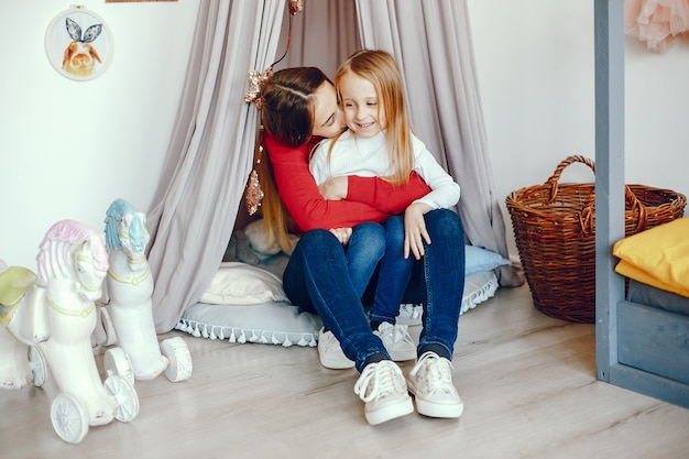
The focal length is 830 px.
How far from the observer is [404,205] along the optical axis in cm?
233

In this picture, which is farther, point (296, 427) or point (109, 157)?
point (109, 157)

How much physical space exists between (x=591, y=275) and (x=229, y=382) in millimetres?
1059

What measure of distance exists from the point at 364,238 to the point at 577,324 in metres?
0.71

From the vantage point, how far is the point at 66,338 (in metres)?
1.78

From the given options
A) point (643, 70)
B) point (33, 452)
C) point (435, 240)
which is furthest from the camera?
point (643, 70)

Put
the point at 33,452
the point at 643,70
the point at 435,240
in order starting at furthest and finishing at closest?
the point at 643,70
the point at 435,240
the point at 33,452

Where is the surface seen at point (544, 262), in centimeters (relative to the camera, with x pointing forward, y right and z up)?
(242, 58, -10)

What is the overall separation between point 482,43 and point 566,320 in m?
1.18

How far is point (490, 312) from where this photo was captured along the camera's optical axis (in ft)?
8.38

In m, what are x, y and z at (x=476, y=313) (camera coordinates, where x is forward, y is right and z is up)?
(2.55, 0.41, -0.26)

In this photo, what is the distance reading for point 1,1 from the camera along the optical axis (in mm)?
2668

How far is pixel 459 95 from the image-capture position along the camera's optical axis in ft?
8.64

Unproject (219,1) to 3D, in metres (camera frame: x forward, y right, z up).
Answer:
(2.43, -0.37, 0.67)

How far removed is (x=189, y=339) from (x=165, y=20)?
3.62ft

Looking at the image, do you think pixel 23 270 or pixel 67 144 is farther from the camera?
pixel 67 144

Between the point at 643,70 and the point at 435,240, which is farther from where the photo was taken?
the point at 643,70

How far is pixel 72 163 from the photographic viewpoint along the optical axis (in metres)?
2.79

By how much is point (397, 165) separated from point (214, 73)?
0.60 meters

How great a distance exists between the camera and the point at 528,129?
2.96 meters

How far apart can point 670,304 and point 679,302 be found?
0.03 meters

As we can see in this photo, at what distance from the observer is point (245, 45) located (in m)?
2.40

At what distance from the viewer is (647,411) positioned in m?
1.78
